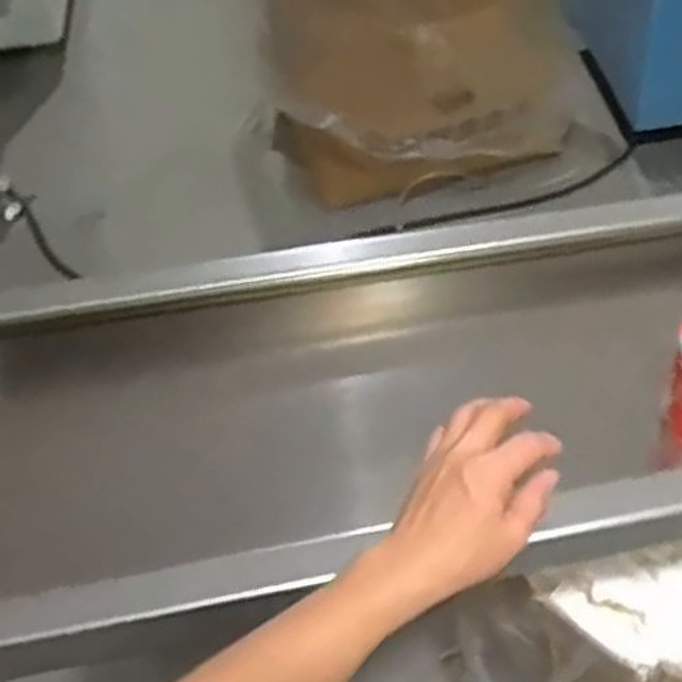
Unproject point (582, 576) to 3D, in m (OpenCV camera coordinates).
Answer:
(0.248, 0.242, 0.957)

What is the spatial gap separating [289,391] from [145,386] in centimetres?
13.1

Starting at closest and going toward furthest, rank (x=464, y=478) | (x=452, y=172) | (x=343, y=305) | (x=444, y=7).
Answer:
(x=464, y=478) → (x=343, y=305) → (x=444, y=7) → (x=452, y=172)

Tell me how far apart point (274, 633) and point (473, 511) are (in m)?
0.125

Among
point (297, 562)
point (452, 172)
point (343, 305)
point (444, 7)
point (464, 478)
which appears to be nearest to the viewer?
point (464, 478)

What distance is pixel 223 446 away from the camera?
0.959 m

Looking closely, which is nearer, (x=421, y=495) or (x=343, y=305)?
(x=421, y=495)

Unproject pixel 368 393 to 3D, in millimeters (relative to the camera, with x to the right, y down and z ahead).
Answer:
(30, 52, 945)

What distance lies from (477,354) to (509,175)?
1.367 metres

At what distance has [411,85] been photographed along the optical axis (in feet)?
6.315

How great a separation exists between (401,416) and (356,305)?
0.490ft

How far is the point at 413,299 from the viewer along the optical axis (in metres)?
0.880

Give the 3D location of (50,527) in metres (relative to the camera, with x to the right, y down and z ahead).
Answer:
(-0.273, 0.178, 0.976)

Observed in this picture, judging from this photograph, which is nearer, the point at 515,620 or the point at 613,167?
the point at 515,620

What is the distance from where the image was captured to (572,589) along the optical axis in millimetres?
960

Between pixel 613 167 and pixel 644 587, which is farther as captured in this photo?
pixel 613 167

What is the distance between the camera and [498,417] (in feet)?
1.942

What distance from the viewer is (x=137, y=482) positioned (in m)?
0.965

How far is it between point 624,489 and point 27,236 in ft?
6.369

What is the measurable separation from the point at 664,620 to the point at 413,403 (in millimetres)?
340

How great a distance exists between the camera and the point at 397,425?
38.14 inches

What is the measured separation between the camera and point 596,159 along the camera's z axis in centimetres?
225.8

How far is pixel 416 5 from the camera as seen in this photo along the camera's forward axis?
1.754m
